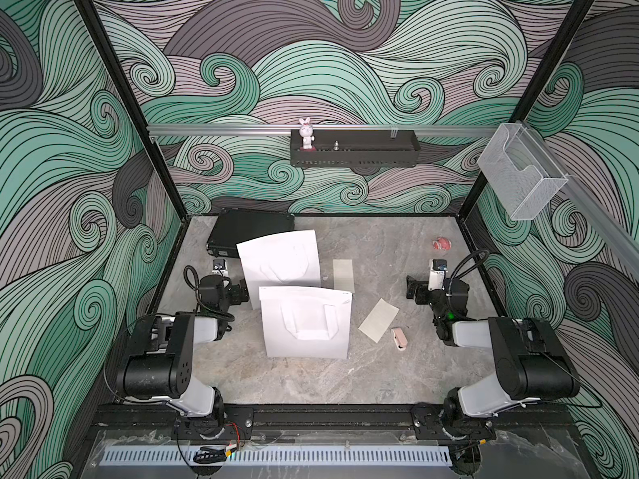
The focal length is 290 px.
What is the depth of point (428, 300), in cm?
83.8
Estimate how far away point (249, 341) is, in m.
0.889
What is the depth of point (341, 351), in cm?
82.2
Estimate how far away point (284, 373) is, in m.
0.834
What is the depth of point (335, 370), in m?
0.837
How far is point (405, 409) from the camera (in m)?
0.780
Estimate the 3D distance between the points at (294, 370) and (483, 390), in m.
0.472
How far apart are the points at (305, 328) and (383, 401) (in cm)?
29.0
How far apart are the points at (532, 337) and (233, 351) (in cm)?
73.2
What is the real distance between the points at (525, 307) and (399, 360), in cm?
44.3
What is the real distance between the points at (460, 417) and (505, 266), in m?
0.592
